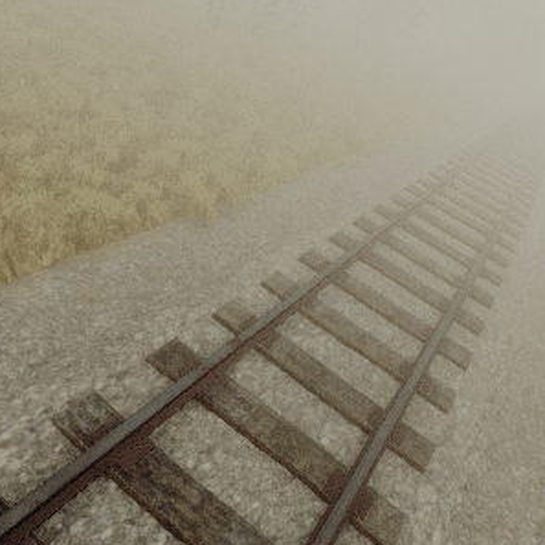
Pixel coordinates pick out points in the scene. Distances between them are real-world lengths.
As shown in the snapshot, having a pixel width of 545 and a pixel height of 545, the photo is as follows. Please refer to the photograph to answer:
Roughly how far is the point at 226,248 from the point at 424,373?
9.49ft

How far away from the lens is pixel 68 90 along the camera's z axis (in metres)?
9.92

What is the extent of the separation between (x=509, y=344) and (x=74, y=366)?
5929mm

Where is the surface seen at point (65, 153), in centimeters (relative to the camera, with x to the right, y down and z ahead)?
(-301, -180, 873)

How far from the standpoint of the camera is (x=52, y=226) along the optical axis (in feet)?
23.8

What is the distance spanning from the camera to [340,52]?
25.0 metres

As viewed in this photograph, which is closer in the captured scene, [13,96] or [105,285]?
[105,285]

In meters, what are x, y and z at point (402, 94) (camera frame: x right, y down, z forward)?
(5.45, -7.41, 23.14)

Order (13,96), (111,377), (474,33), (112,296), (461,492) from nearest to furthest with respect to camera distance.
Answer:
(111,377)
(461,492)
(112,296)
(13,96)
(474,33)

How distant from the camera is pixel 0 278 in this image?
6304mm

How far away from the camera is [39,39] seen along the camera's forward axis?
1234cm

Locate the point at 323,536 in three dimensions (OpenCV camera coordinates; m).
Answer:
(0.39, 1.76, 4.49)

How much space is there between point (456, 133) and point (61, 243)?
15.9 meters

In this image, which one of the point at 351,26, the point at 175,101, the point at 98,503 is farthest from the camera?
the point at 351,26

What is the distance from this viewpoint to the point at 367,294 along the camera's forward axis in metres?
7.77

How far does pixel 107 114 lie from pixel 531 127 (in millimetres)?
23734

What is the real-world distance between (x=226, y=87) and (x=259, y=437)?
1055cm

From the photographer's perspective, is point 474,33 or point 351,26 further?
point 474,33

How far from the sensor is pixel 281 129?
1350 centimetres

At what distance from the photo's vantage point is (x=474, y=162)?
1622 centimetres

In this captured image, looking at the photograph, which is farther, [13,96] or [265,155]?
[265,155]

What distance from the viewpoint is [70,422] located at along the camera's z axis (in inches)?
185

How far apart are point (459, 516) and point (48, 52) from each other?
11206 millimetres
